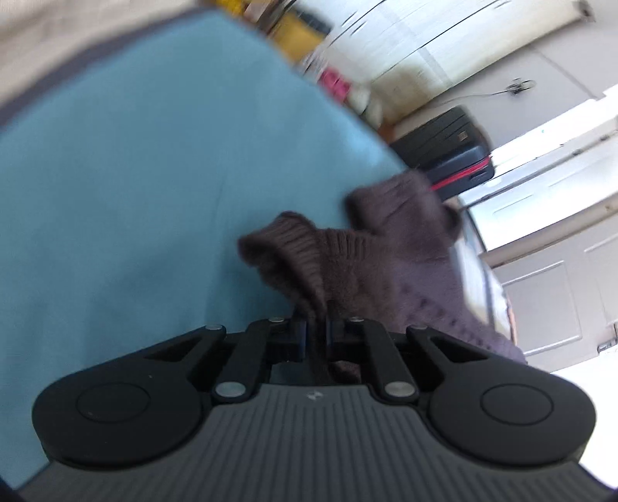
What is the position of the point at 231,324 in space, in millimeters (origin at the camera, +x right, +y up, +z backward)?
(-45, -44, -153)

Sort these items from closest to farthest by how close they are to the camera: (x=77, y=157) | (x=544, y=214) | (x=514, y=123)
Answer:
(x=77, y=157), (x=514, y=123), (x=544, y=214)

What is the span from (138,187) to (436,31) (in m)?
1.72

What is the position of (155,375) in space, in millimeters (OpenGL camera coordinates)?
(-40, -33, -60)

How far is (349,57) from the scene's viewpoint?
137.8 centimetres

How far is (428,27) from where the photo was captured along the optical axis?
1137 millimetres

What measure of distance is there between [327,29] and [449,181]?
0.88 meters

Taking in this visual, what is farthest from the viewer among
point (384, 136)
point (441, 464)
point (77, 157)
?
point (384, 136)

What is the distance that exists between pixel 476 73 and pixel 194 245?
195.0cm

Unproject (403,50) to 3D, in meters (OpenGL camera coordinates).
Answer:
(0.516, 1.104, -1.297)

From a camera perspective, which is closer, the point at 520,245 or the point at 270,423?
the point at 270,423

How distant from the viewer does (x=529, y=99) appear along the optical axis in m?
1.00

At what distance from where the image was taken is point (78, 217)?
0.351 feet

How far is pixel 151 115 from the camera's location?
151 millimetres

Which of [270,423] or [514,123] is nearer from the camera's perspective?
[270,423]

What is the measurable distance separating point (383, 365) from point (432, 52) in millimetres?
1784

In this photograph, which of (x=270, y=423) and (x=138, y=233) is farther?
(x=138, y=233)

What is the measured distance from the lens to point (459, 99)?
142.5 cm

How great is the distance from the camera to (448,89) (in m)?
1.50

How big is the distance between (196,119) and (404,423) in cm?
20.3

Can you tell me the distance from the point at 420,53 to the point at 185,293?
5.733ft

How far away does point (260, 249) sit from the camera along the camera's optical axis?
5.60 inches

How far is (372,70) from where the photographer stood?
1440 mm
